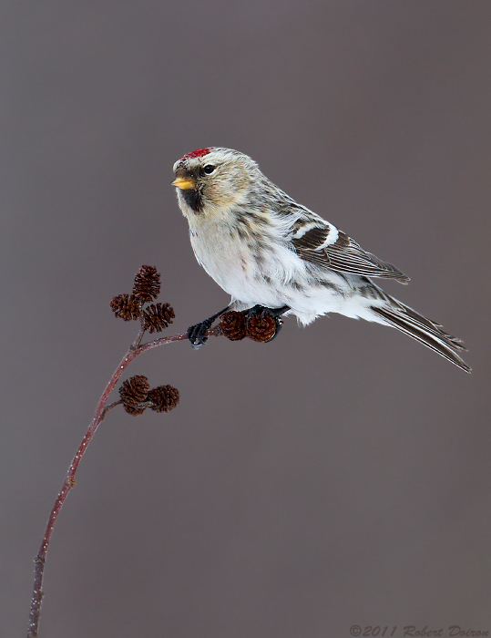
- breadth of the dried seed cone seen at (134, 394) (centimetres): 0.9
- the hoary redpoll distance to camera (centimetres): 36.3
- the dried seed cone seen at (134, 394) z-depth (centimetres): 28.9
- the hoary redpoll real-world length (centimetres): 14.1
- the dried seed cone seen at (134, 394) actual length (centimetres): 1.3
